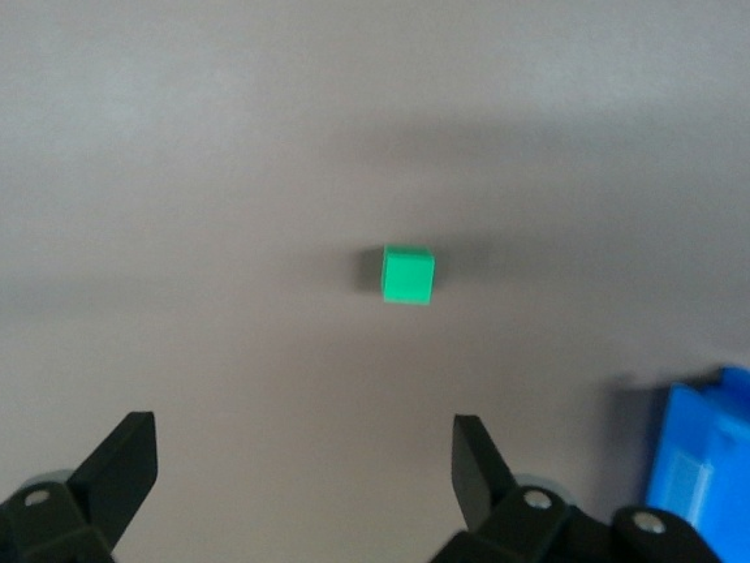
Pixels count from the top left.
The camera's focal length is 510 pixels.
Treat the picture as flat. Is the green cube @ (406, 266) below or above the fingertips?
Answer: above
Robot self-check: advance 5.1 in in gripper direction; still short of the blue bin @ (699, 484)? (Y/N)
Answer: Y
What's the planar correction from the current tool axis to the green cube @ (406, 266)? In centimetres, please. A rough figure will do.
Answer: right by 6 cm, up by 4 cm
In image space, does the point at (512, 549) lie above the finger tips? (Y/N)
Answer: N
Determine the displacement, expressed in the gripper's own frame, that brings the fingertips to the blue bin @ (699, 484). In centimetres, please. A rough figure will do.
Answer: right by 29 cm, down by 13 cm, forward by 22 cm
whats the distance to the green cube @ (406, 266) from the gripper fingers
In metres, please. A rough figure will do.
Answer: 0.22 m
